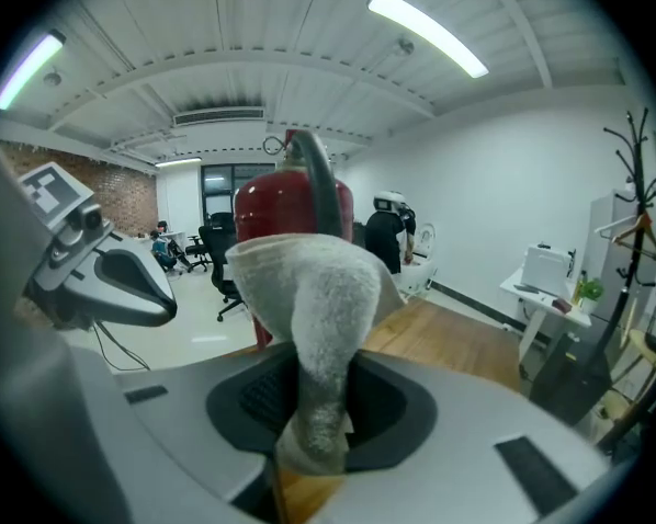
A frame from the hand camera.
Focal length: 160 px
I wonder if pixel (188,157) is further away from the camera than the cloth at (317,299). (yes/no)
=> yes
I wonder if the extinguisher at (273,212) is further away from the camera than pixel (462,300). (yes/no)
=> no
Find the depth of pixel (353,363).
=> It's roughly 7.6cm from the lens.
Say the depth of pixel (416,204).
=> I'd say 251.8cm.
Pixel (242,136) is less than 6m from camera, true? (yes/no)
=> yes
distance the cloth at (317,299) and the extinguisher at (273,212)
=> Around 8.4cm, point to point.
